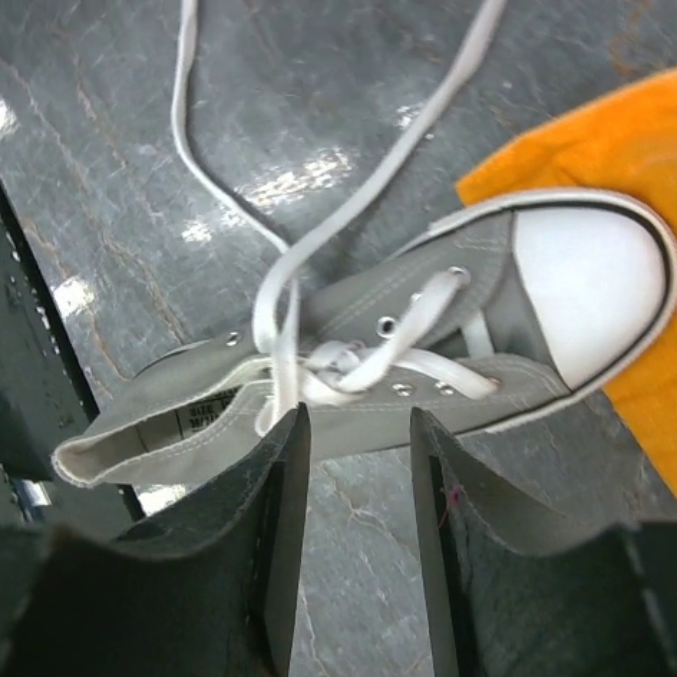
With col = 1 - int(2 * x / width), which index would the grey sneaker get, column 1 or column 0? column 0
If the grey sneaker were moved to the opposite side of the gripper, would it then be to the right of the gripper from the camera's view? no
